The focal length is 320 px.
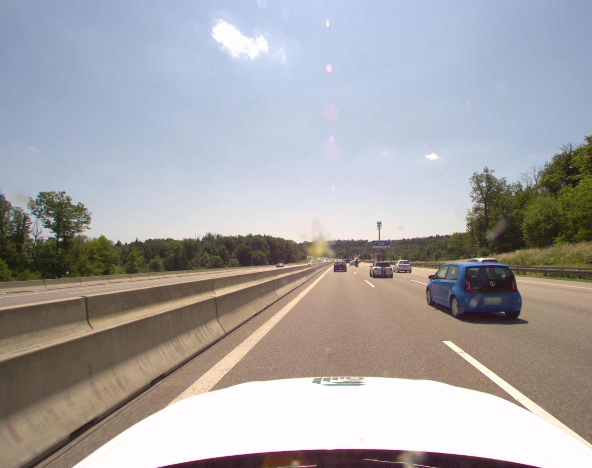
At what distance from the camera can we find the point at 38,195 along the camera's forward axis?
67.2 m

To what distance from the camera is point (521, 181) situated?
7081 centimetres

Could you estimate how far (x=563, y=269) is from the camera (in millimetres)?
22582

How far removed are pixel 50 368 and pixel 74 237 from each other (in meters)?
88.4

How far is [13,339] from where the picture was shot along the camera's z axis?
16.8ft

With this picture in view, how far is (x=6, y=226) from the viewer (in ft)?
200

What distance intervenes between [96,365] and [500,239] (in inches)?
2911

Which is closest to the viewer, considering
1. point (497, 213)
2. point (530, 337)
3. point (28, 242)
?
point (530, 337)

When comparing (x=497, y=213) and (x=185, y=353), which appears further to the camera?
(x=497, y=213)

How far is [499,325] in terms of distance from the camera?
6552mm

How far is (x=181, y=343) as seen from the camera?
5.06m

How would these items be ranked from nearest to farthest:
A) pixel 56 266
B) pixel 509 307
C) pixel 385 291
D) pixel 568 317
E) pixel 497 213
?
pixel 509 307 → pixel 568 317 → pixel 385 291 → pixel 497 213 → pixel 56 266

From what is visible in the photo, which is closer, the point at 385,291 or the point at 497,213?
the point at 385,291

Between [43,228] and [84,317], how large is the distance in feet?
269

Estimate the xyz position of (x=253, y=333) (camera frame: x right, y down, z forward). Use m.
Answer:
(-0.86, 2.10, 6.81)

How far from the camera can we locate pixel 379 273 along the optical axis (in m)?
24.5

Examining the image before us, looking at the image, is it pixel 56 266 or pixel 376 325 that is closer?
pixel 376 325

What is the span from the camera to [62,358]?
308 cm

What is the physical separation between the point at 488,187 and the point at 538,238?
118 ft

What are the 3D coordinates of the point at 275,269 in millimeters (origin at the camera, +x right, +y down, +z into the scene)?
(-1319, 2691, 23761)

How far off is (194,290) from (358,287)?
9604 mm

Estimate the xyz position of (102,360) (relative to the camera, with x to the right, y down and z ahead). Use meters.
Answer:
(-2.02, 1.34, 3.56)

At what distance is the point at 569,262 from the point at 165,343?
3365cm
